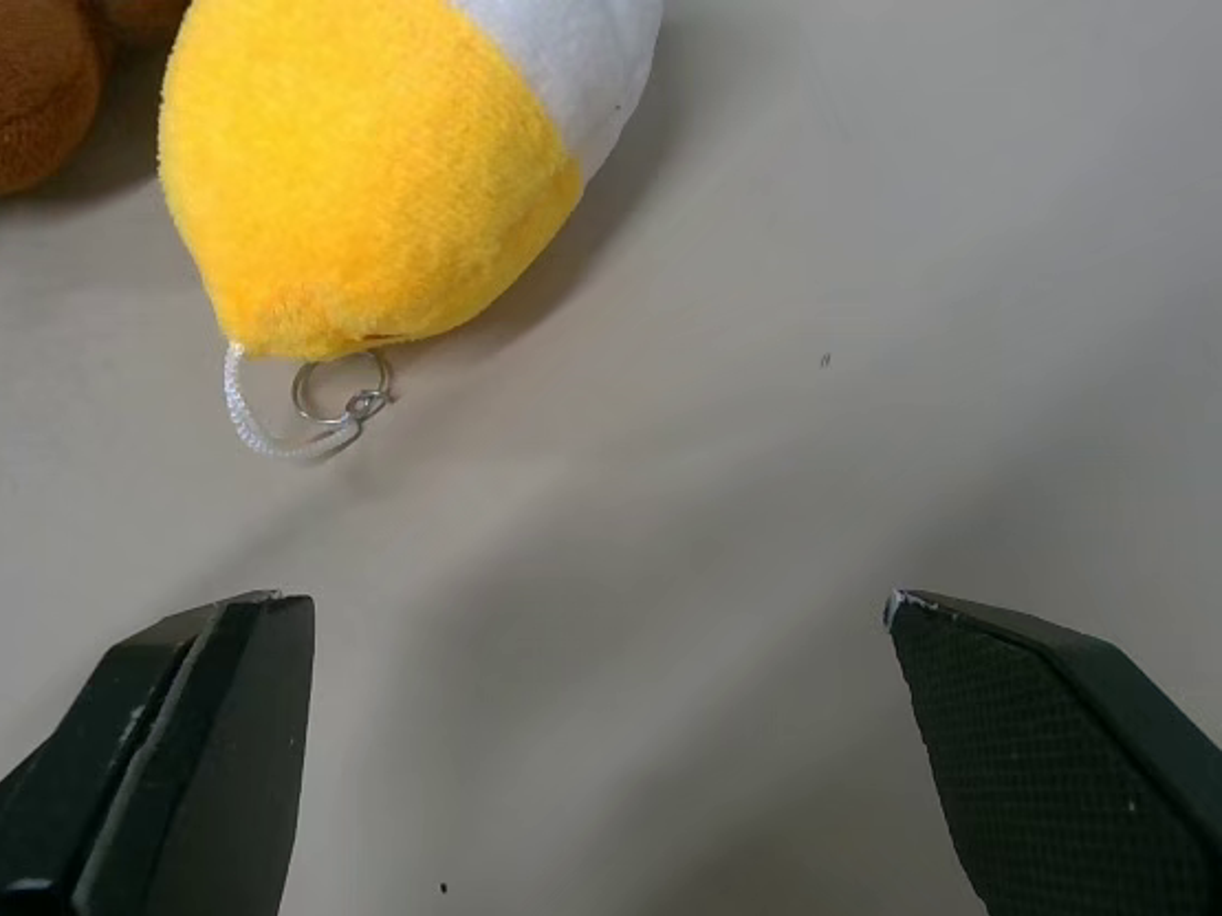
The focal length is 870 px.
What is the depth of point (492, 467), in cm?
14.7
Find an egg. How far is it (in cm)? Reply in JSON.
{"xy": [373, 159], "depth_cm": 11.5}
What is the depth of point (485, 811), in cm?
12.6
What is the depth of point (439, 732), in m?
0.131
